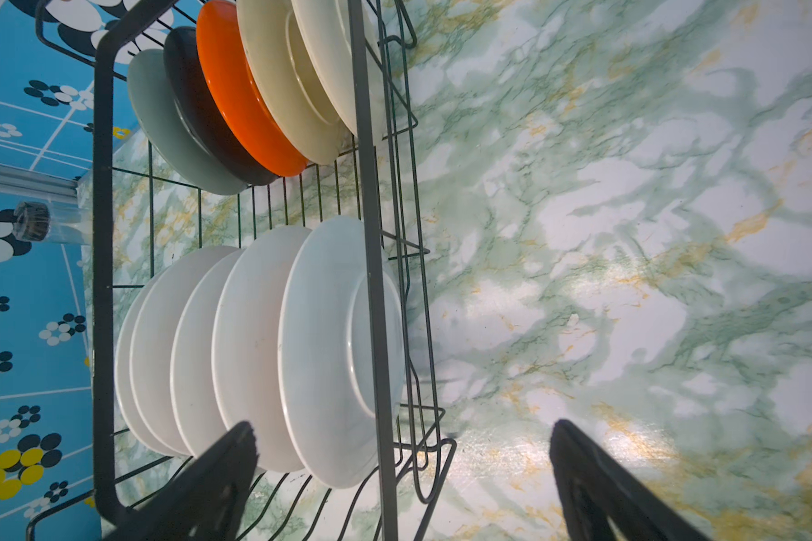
fingertip approach distance the dish rack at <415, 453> = 12 cm
closer to TCP (the white plate at <324, 336>/the pale plate at <201, 426>) = The white plate
the dish rack left-right relation to gripper = Right
Own-frame vertical TCP shift toward the dish rack = Down
